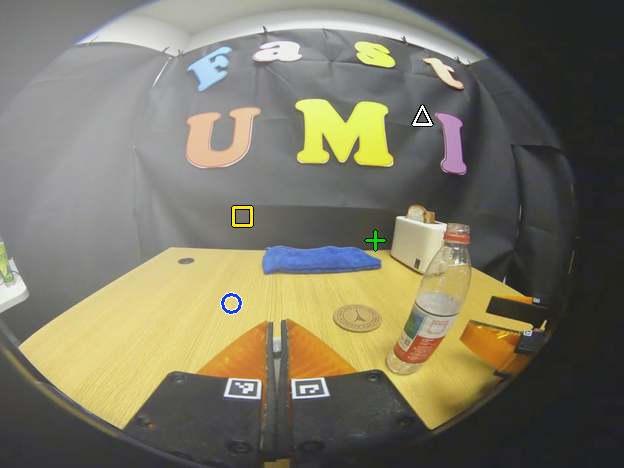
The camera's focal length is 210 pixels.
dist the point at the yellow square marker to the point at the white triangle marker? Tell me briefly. 85.8 cm or so.
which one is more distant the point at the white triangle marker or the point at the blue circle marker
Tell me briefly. That would be the point at the white triangle marker.
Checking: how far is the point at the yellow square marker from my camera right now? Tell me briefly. Close to 70.3 cm.
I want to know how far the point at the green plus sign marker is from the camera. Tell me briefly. Approximately 73.5 cm.
